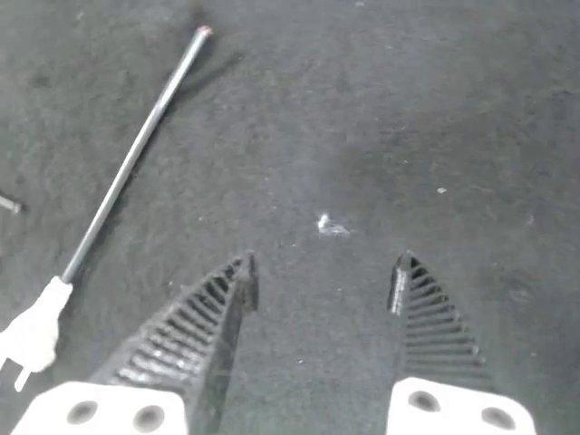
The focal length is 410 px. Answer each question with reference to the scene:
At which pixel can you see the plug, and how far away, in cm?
(32,335), 18.8 cm

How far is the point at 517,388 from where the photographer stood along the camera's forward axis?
15.8cm

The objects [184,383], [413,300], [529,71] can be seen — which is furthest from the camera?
[529,71]

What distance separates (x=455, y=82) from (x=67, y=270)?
0.603ft

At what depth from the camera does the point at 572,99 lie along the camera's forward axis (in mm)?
153

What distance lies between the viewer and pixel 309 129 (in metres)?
0.17

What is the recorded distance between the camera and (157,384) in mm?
82

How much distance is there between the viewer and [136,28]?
0.18 meters

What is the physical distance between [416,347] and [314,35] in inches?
5.07

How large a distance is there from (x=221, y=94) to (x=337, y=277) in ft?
0.30

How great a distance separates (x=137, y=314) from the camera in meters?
0.18

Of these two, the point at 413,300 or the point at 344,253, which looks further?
the point at 344,253

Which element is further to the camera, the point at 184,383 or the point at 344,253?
the point at 344,253

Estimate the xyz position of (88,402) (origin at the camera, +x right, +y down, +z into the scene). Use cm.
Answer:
(-3.5, 3.4, 7.3)

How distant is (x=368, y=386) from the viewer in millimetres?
166

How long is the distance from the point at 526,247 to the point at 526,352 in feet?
0.13

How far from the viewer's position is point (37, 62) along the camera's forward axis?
0.19 meters

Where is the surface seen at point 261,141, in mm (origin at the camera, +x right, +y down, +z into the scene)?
(-10, -29, 172)
